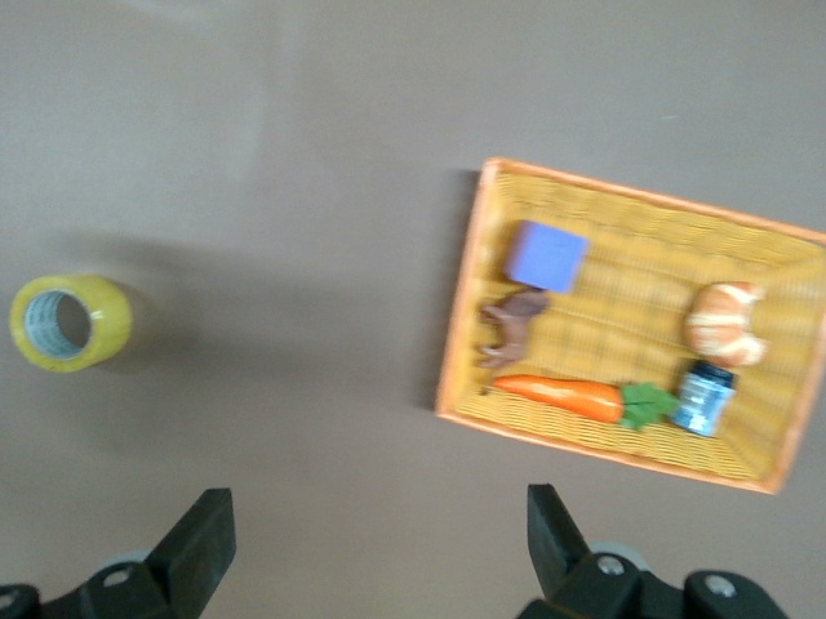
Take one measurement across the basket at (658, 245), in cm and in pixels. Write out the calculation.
True span ≈ 28.5 cm
Edge pixels: (609, 460), (669, 197)
Span in pixels = sqrt((669 - 609)^2 + (460 - 197)^2) = 270 px
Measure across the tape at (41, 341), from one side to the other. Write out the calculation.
True span ≈ 10.3 cm
Edge pixels: (70, 275), (70, 372)
Span in pixels = 372 - 275 = 97 px
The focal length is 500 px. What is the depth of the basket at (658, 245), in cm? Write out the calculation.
Distance from the camera = focal length * true span / span in pixels = 500 * 28.5 / 270 = 52.8 cm
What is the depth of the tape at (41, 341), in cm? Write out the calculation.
Distance from the camera = focal length * true span / span in pixels = 500 * 10.3 / 97 = 53.1 cm
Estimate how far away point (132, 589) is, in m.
0.10
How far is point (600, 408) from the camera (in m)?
0.56
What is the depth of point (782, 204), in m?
0.56
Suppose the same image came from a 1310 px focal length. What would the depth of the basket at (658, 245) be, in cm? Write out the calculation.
Distance from the camera = focal length * true span / span in pixels = 1310 * 28.5 / 270 = 138.3 cm
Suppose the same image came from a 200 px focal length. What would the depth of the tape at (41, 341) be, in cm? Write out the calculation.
Distance from the camera = focal length * true span / span in pixels = 200 * 10.3 / 97 = 21.2 cm
